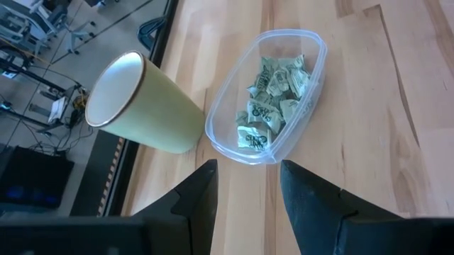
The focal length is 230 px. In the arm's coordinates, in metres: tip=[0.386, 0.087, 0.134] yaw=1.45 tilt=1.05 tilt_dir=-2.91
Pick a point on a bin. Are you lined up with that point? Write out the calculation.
Bin: pixel (269, 92)
Spot straight below the gripper: (315, 221)
Gap right in the picture ≈ -0.012 m
Gap up in the picture ≈ 0.125 m
Picture right, in the arm's axes = (cos(yaw), sin(yaw)) = (cos(1.45), sin(1.45)) = (0.121, 0.993)
Picture up, in the arm's axes = (-sin(yaw), cos(yaw)) = (-0.993, 0.121)
Move = gap right × picture right + gap up × picture up = -0.012 × (0.121, 0.993) + 0.125 × (-0.993, 0.121) = (-0.126, 0.003) m
Target = tip + move = (0.386, 0.087) + (-0.126, 0.003) = (0.260, 0.090) m
Length of the move = √((-0.126)² + 0.003²) = 0.126 m
Lined up (within 0.02 m)? 0.126 ≥ 0.02, so no
